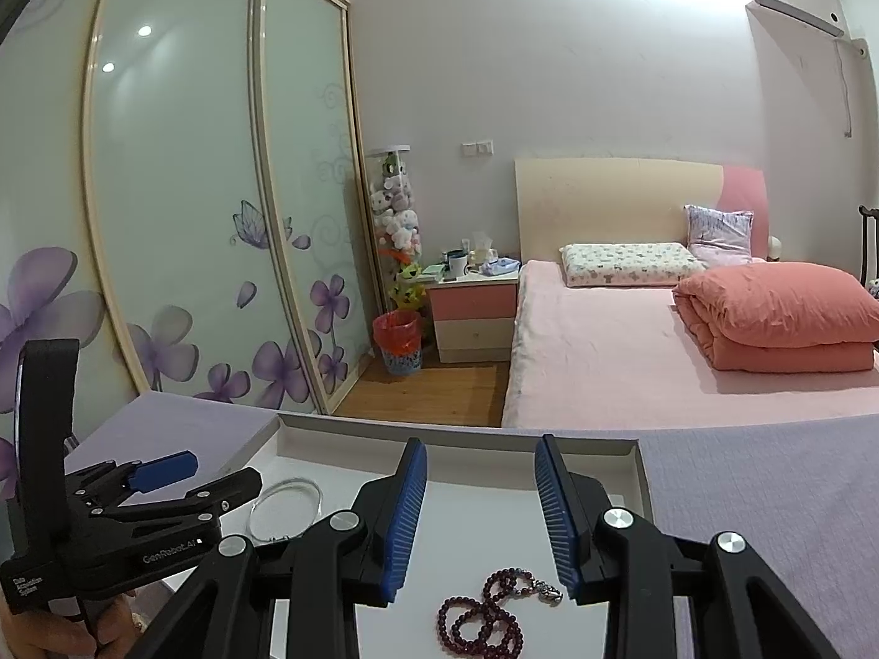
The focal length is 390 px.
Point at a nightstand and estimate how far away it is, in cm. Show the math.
Position in the image: (473, 307)
Opposite edges: (472, 272), (476, 361)
Span in the image = √((476 − 472)² + (361 − 272)²) = 89 px
Physical span ≈ 46.2 cm
Depth = focal length × physical span ÷ span in the image = 390 × 46.2 ÷ 89 = 202.4 cm
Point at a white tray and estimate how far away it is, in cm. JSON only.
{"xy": [480, 517], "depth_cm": 25.0}
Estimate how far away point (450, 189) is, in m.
1.967
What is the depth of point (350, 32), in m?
1.593
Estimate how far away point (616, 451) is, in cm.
26.5
